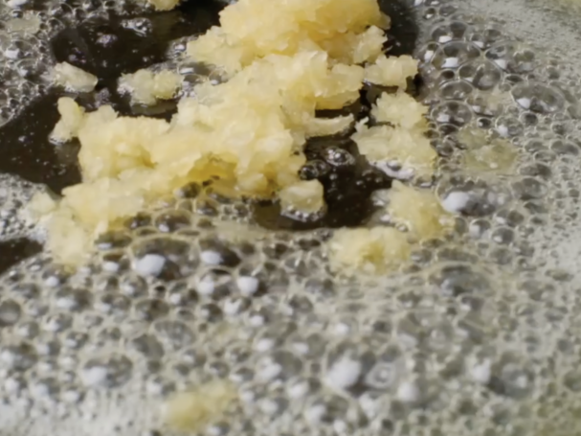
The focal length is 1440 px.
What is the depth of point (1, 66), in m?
0.231
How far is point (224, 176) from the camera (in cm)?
20.8
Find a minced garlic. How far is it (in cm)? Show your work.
Location: (247, 117)
Edges: (32, 209), (411, 59)
Apparent size = √((411 - 32)² + (209 - 59)²) = 408 px
Real size ≈ 6.0 cm
Depth = focal length · real size / apparent size = 1440 · 6.0 / 408 = 21.2 cm
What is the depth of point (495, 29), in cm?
23.7
